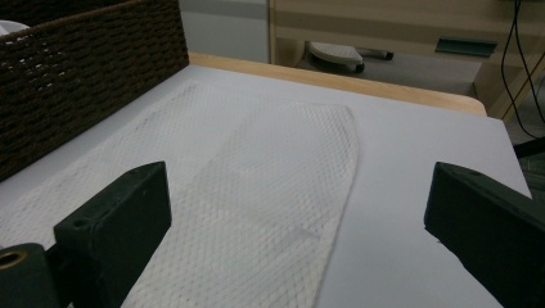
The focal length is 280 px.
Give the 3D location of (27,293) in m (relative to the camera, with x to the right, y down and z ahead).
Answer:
(-0.042, 0.024, 0.048)

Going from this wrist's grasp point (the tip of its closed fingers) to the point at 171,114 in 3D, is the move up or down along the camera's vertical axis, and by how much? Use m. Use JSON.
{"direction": "up", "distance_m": 0.059}

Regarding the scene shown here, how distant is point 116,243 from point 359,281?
7.20 inches

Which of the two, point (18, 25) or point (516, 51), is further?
point (516, 51)

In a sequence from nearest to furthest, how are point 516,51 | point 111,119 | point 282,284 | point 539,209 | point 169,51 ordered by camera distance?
1. point 539,209
2. point 282,284
3. point 111,119
4. point 169,51
5. point 516,51

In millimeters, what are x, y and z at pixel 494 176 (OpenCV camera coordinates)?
(222, 23, 277)

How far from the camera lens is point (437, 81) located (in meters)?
1.652

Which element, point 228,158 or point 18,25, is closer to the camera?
point 228,158

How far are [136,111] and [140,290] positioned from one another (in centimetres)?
26.0

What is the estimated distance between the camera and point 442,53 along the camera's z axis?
126.2cm

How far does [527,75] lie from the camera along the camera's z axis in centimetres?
116.3

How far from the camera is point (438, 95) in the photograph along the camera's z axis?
43.6 cm

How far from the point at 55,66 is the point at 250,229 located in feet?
0.900

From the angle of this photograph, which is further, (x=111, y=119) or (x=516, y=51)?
(x=516, y=51)

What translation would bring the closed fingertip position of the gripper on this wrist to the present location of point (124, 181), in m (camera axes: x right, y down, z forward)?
(-0.050, 0.001, -0.034)

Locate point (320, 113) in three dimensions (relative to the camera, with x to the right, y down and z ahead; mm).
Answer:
(64, -53, 368)

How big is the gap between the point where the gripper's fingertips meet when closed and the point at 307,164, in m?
0.184

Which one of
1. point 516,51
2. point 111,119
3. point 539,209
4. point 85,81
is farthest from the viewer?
point 516,51

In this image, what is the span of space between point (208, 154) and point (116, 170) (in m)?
0.098

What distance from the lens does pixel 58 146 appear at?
1.053ft

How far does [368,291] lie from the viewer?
195 mm

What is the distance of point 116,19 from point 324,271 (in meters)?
0.373

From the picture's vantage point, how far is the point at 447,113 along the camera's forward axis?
366 mm

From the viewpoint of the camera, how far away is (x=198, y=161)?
30.4 centimetres

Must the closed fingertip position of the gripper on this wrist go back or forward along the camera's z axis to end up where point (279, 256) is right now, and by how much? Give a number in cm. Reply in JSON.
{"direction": "forward", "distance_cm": 10.5}

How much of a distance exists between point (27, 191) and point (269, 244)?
0.806 feet

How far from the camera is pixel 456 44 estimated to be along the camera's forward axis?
122.1cm
